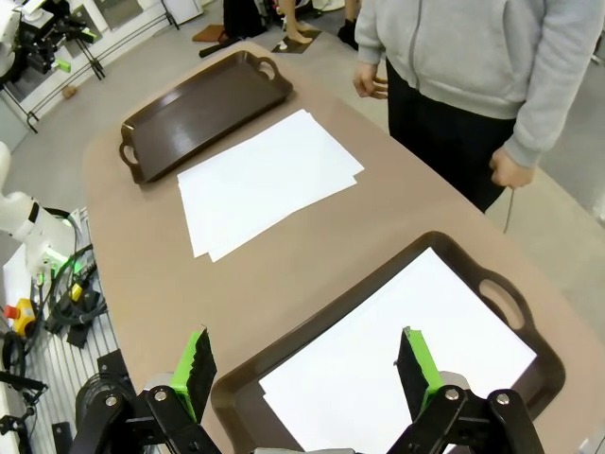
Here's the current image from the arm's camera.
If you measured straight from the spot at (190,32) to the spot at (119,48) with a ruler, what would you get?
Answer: 1.05 m
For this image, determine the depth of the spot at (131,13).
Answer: The depth is 3.15 m.
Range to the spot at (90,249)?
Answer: 0.80 m or so.
